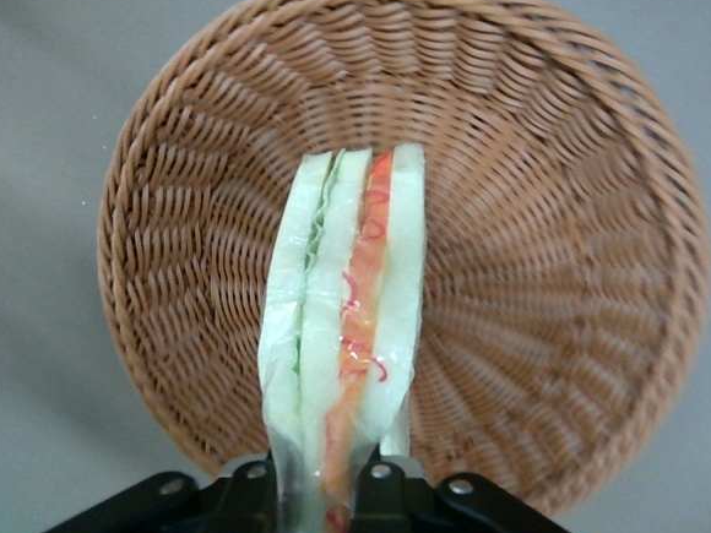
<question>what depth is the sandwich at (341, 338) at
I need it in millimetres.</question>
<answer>139 millimetres.</answer>
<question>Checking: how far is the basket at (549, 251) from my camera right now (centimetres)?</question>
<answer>24.9 centimetres.</answer>
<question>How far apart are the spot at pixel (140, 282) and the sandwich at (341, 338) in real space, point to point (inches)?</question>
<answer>6.5 inches.</answer>
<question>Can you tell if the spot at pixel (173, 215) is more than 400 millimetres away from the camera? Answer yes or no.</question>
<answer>No.</answer>
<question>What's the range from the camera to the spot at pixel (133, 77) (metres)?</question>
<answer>0.275 metres.</answer>
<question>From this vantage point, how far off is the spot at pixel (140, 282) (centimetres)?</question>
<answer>25.9 centimetres.</answer>
